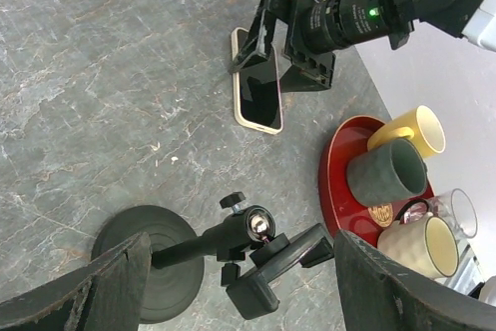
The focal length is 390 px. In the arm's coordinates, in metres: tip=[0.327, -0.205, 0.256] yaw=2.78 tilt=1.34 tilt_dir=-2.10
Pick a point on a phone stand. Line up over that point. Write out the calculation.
Phone stand: pixel (246, 232)
Spot straight below the gripper: (80, 303)
Gap right in the image ≈ 0.055 m
Gap up in the image ≈ 0.030 m
Image right, in the arm's axes = (cos(yaw), sin(yaw)) = (cos(2.78), sin(2.78)) = (-0.935, 0.354)
Image up, in the arm's axes = (-sin(yaw), cos(yaw)) = (-0.354, -0.935)
Move = gap right * image right + gap up * image up = 0.055 * (-0.935, 0.354) + 0.030 * (-0.354, -0.935) = (-0.062, -0.009) m
Goal = tip + move = (0.327, -0.205) + (-0.062, -0.009) = (0.265, -0.214) m
Distance to move = sqrt((-0.062)^2 + (-0.009)^2) = 0.063 m
Already lined up (within 0.02 m)? 0.063 >= 0.02, so no
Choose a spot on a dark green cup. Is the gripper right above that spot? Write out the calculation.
Dark green cup: pixel (387, 173)
Spot straight below the gripper: (80, 303)
Gap right in the image ≈ 0.364 m
Gap up in the image ≈ 0.192 m
Image right, in the arm's axes = (cos(yaw), sin(yaw)) = (cos(2.78), sin(2.78)) = (-0.935, 0.354)
Image up, in the arm's axes = (-sin(yaw), cos(yaw)) = (-0.354, -0.935)
Move = gap right * image right + gap up * image up = 0.364 * (-0.935, 0.354) + 0.192 * (-0.354, -0.935) = (-0.408, -0.051) m
Goal = tip + move = (0.327, -0.205) + (-0.408, -0.051) = (-0.081, -0.256) m
Distance to move = sqrt((-0.408)^2 + (-0.051)^2) = 0.411 m
Lined up (within 0.02 m)? 0.411 >= 0.02, so no
